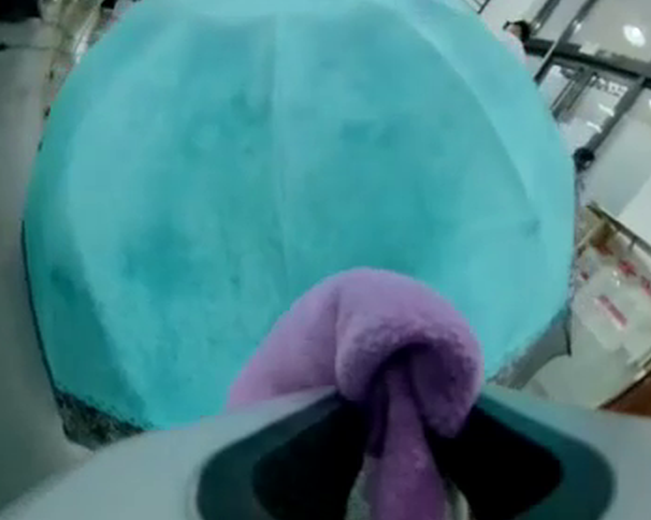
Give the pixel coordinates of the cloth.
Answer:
(382,332)

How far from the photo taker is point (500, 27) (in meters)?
3.617

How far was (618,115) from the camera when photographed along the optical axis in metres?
2.027

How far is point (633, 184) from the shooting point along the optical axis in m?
1.912

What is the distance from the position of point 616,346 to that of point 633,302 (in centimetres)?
34.3

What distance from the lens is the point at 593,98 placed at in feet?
7.689

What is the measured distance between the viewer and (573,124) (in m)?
2.640

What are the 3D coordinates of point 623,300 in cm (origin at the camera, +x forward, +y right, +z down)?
(124.2, 197.9, 31.8)

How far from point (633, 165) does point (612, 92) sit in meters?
1.156

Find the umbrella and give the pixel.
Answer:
(285,184)

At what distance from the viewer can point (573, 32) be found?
2568mm

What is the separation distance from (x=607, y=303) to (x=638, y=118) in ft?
8.867

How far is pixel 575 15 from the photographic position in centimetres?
245.1

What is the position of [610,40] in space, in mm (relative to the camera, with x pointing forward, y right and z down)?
(2004, 3860, -3213)

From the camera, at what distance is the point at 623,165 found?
2015mm

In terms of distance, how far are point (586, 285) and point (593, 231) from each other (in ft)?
2.090
